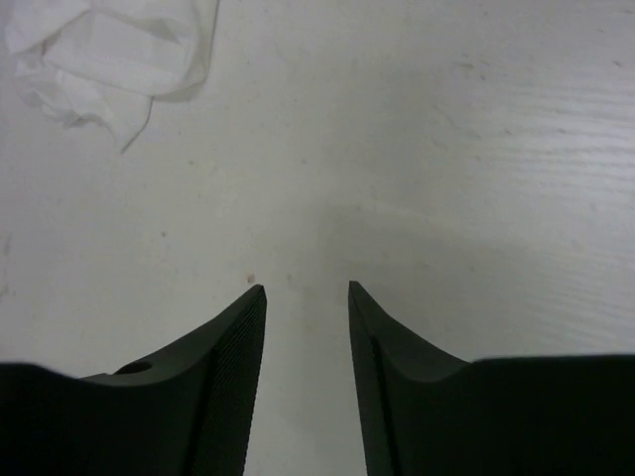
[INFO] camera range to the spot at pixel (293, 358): 0.21 metres.
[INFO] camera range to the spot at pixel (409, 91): 0.18 metres.
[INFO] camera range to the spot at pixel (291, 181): 0.21 metres.
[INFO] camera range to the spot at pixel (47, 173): 0.30 metres.
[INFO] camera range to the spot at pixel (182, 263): 0.24 metres.
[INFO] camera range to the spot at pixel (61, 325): 0.30 metres.
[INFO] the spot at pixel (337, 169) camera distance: 0.19 metres.
